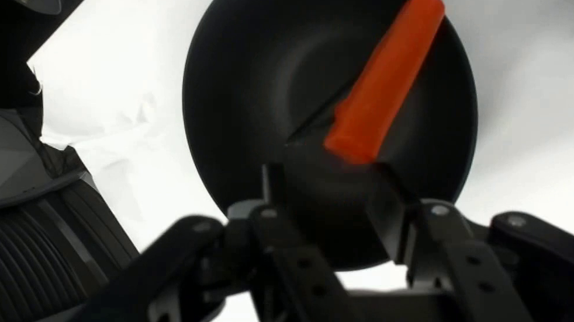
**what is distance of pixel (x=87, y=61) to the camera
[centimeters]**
39.9

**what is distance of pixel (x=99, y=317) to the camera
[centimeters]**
8.1

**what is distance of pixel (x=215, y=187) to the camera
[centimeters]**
31.6

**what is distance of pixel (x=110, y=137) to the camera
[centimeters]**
43.1

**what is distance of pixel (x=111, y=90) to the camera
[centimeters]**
41.3

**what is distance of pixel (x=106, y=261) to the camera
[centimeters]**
118.0

